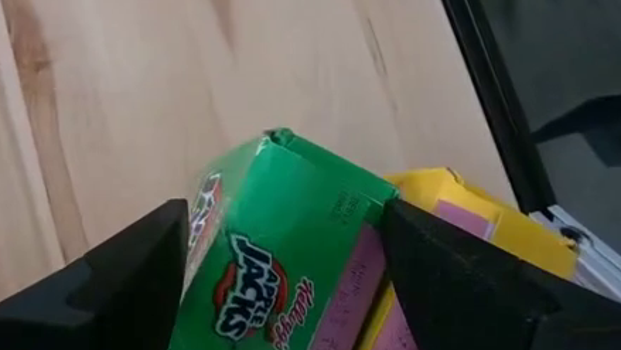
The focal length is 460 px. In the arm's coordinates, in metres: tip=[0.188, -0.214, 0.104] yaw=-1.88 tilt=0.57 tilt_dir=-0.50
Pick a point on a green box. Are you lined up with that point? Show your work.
Green box: at (276, 267)
Spot straight below the gripper: (292, 222)
Error right in the image ≈ -0.003 m
Error up in the image ≈ -0.010 m
Image right, in the arm's axes = (cos(yaw), sin(yaw)) = (cos(-1.88), sin(-1.88)) = (-0.304, -0.953)
Image up, in the arm's axes = (-sin(yaw), cos(yaw)) = (0.953, -0.304)
Move = error right · image right + error up · image up = -0.003 · (-0.304, -0.953) + (-0.010) · (0.953, -0.304) = (-0.009, 0.006) m
Target = tip + move = (0.188, -0.214) + (-0.009, 0.006) = (0.179, -0.208) m
Length of the move = √((-0.009)² + 0.006²) = 0.011 m
Lined up (within 0.02 m)? 0.011 < 0.02, so yes
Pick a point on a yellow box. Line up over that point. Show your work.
Yellow box: at (460, 201)
Spot straight below the gripper: (292, 222)
Error right in the image ≈ 0.043 m
Error up in the image ≈ 0.005 m
Image right, in the arm's axes = (cos(yaw), sin(yaw)) = (cos(-1.88), sin(-1.88)) = (-0.304, -0.953)
Image up, in the arm's axes = (-sin(yaw), cos(yaw)) = (0.953, -0.304)
Move = error right · image right + error up · image up = 0.043 · (-0.304, -0.953) + 0.005 · (0.953, -0.304) = (-0.008, -0.042) m
Target = tip + move = (0.188, -0.214) + (-0.008, -0.042) = (0.180, -0.256) m
Length of the move = √((-0.008)² + (-0.042)²) = 0.043 m
Lined up to begin with (within 0.02 m)? 0.043 ≥ 0.02, so no
